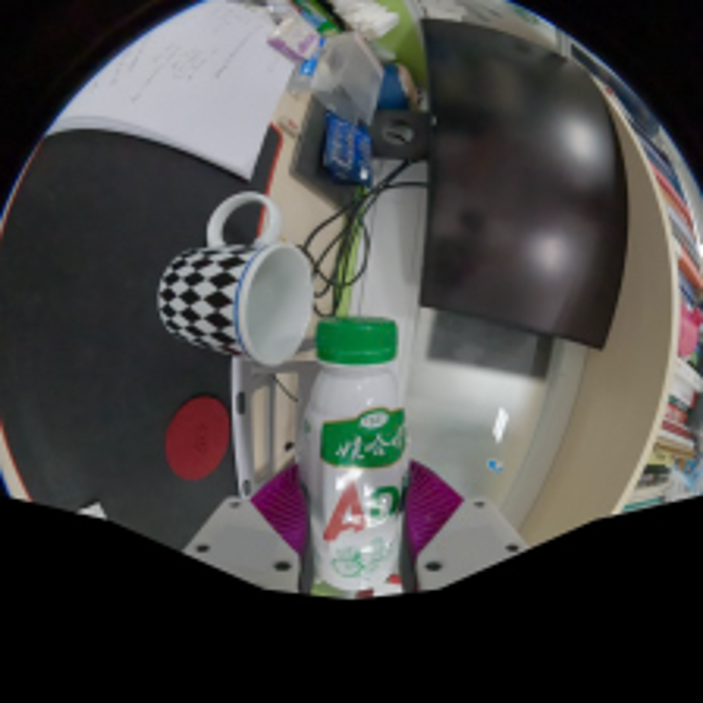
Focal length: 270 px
- Using the usual image convention with the origin at the top-left corner, which has a smaller row index: the bottle seen at <353, 459> or the mug?
(1) the mug (2) the bottle
- 1
- If you spun the picture half a turn, which of the mug or the bottle seen at <353, 459> would sit lower in the frame?
(1) the mug (2) the bottle
- 1
- Is the claim 'the bottle seen at <353, 459> is nearer the camera than the white handle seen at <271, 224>' true?
(1) yes (2) no
- 1
